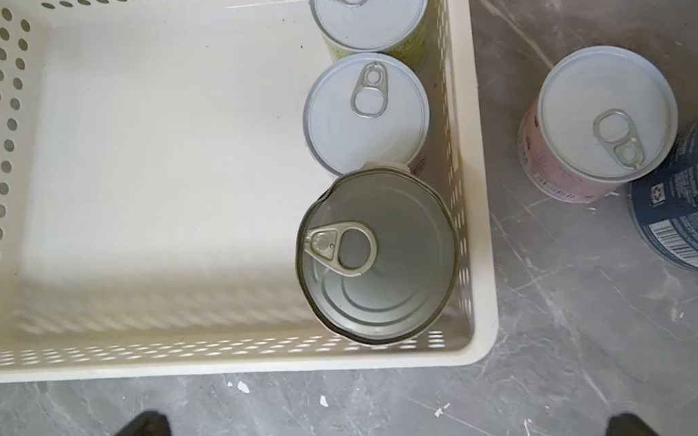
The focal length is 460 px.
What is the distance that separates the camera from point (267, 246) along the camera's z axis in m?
0.33

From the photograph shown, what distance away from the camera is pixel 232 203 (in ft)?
1.09

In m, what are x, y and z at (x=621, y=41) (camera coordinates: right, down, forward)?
(0.195, -0.118, 0.309)

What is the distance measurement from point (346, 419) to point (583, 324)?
0.527ft

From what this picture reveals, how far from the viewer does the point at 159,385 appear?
0.33m

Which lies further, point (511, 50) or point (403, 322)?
point (511, 50)

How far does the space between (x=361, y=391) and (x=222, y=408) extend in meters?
0.09

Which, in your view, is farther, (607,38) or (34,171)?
(34,171)

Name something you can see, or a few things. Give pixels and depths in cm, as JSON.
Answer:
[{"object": "silver-lidded can", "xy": [375, 251], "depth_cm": 20.8}, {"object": "pink can", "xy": [366, 109], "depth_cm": 26.7}, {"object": "basket", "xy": [163, 359], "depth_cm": 25.0}]

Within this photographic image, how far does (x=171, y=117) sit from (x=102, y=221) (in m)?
0.09

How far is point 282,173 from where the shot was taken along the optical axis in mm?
331

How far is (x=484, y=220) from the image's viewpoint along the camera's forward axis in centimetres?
22.9

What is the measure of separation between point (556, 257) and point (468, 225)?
102 mm

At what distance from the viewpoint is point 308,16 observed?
1.128 feet

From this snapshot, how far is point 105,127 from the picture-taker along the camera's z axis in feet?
1.17

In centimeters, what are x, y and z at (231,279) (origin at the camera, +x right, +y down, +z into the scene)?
(-8.0, 3.8, 32.6)

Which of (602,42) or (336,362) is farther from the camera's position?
(602,42)

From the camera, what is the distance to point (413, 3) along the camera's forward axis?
0.27 metres
